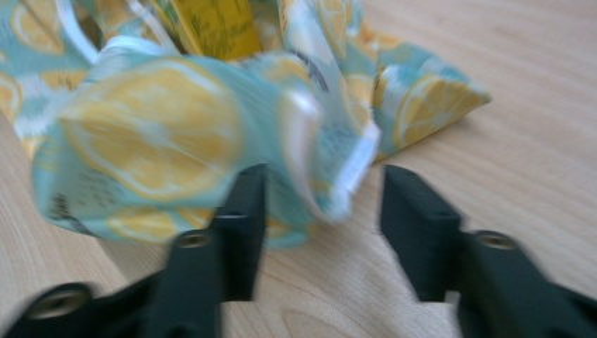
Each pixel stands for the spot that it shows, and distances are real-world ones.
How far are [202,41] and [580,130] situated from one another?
0.211 meters

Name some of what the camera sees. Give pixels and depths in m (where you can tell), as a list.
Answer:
- yellow box [211,24]: 0.174 m
- bag [162,133]

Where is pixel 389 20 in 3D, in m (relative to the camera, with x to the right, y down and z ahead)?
(0.068, -0.110, 0.224)

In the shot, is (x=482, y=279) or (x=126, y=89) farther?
(x=126, y=89)

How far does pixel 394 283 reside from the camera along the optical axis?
134mm

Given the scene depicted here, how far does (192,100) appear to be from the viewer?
0.364 ft

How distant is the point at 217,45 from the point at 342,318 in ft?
0.537

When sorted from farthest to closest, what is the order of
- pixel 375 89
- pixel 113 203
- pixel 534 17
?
pixel 534 17 → pixel 375 89 → pixel 113 203

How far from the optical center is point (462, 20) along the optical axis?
213mm

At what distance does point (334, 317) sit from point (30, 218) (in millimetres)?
184

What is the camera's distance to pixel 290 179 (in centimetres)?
10.5

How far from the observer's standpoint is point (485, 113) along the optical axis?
172 millimetres

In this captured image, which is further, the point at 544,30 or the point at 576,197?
the point at 544,30

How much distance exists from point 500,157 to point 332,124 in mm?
94

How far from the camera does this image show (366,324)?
0.419ft

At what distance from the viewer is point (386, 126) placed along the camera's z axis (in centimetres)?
15.5

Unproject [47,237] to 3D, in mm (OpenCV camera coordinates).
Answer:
(-142, 38, 172)

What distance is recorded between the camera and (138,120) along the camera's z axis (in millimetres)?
110
